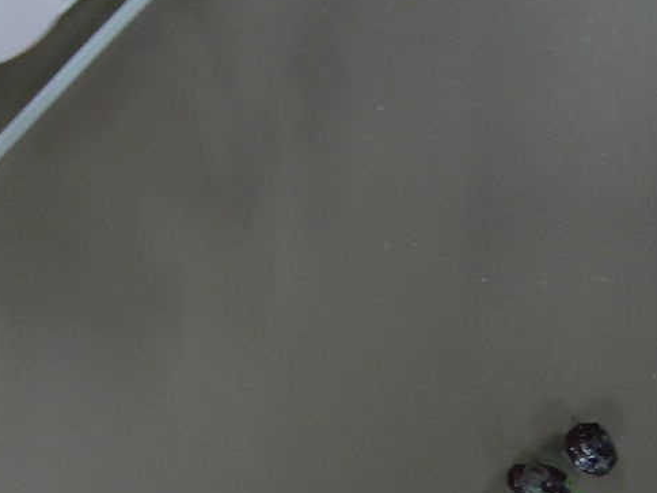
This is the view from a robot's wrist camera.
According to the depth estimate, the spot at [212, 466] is 31.5 centimetres from the camera.
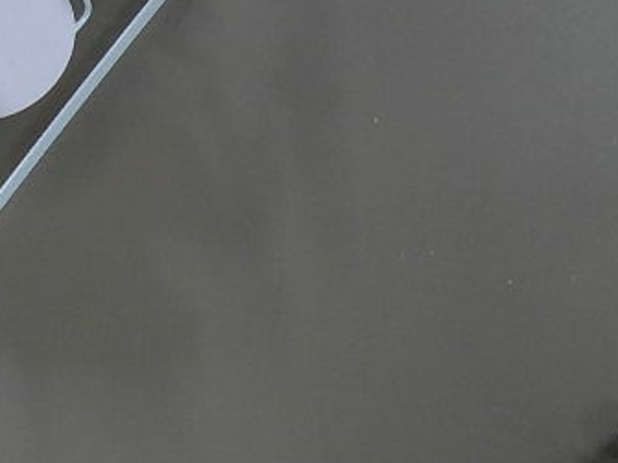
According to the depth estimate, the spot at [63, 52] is 36.0 centimetres from the camera.
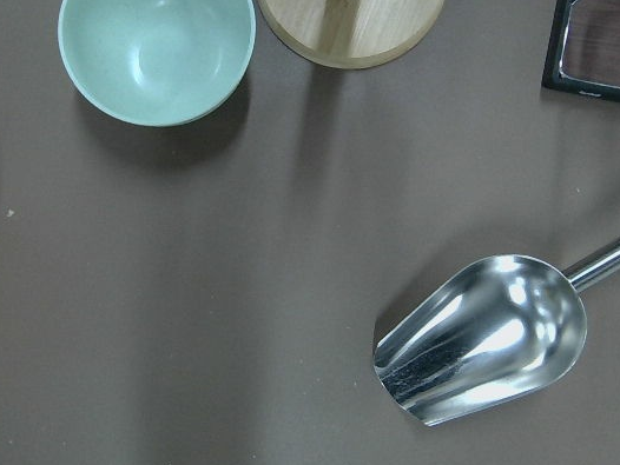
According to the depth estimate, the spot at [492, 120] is 42.1 centimetres from the camera.
